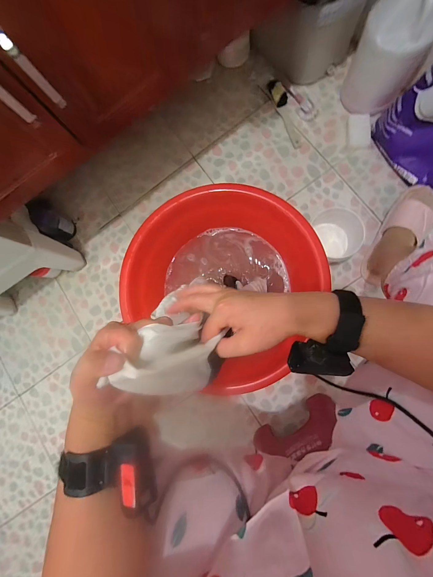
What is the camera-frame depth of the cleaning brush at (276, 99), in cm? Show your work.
Edge pixels: (262, 85), (298, 148)
True size parallel to the image plane: about 22.6 cm
Size in pixels = sqrt((298 - 262)^2 + (148 - 85)^2) = 73 px
Focal length: about 240 px
Depth = focal length * true size / size in pixels = 240 * 22.6 / 73 = 74.3 cm
